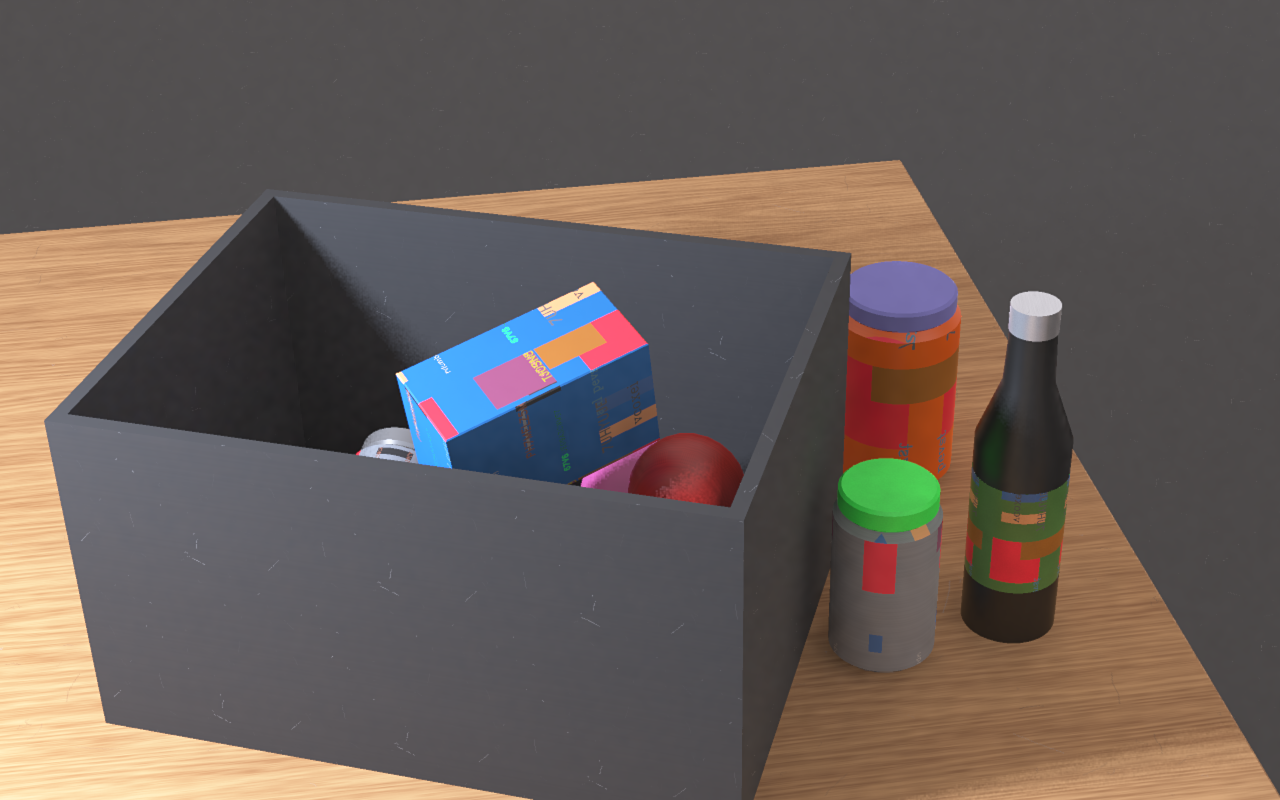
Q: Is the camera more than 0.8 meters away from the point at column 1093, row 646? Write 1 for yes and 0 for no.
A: 1
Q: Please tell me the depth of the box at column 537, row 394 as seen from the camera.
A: 1.14 meters.
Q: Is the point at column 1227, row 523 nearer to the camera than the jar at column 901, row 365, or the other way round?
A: The jar at column 901, row 365.
